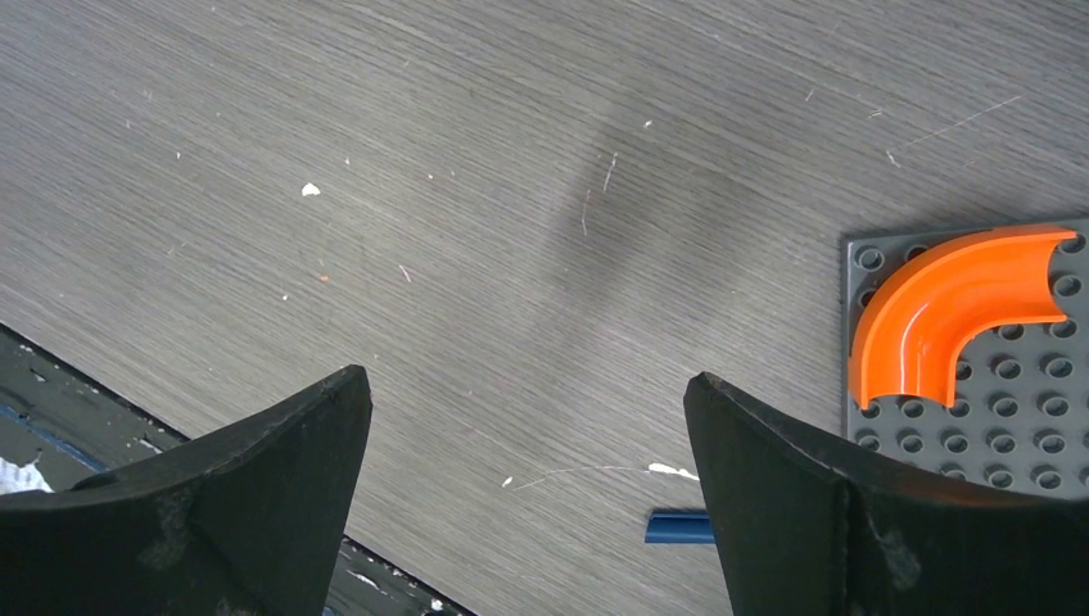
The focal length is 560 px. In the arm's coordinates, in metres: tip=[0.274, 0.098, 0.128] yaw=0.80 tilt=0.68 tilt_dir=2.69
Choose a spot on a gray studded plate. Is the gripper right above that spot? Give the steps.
Gray studded plate: pixel (1028, 443)
Going straight down, the gripper lands at: (592, 296)
Offset right in the image: about 0.180 m
Offset up in the image: about -0.050 m
Image right, in the arm's axes = (cos(yaw), sin(yaw)) = (cos(0.80), sin(0.80)) = (0.697, 0.717)
Image up, in the arm's axes = (-sin(yaw), cos(yaw)) = (-0.717, 0.697)
Move = offset right * image right + offset up * image up = 0.180 * (0.697, 0.717) + (-0.050) * (-0.717, 0.697) = (0.161, 0.094) m
New position = tip + move = (0.274, 0.098) + (0.161, 0.094) = (0.435, 0.192) m
Distance to move = sqrt(0.161^2 + 0.094^2) = 0.186 m
Lined up (within 0.02 m)? 0.186 >= 0.02, so no
